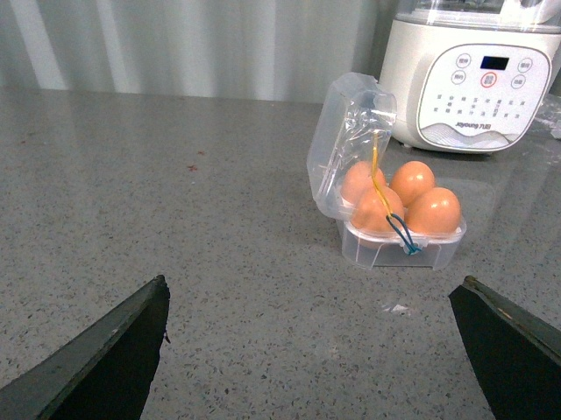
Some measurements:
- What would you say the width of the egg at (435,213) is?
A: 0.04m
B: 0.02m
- A
